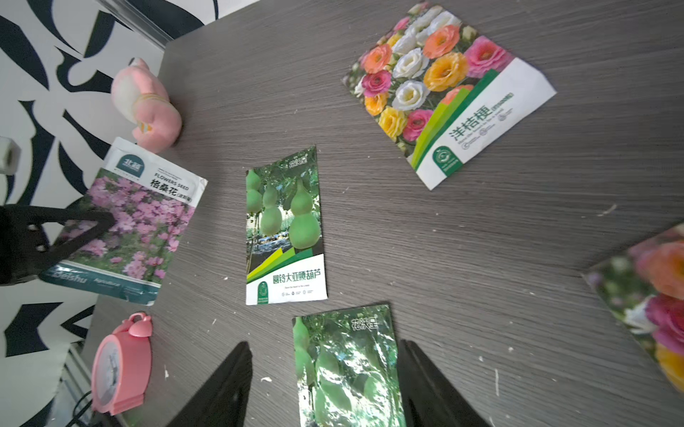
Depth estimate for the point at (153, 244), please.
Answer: Its depth is about 30.6 cm.
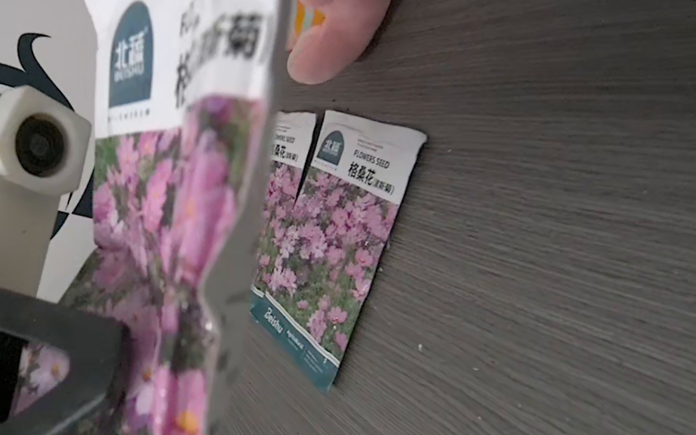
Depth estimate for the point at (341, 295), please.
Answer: Its depth is about 39.1 cm.
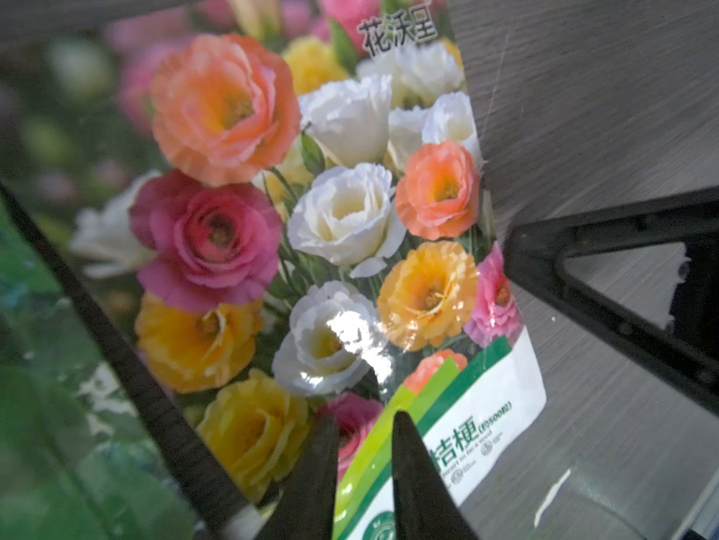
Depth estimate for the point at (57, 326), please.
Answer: Its depth is about 6.2 cm.
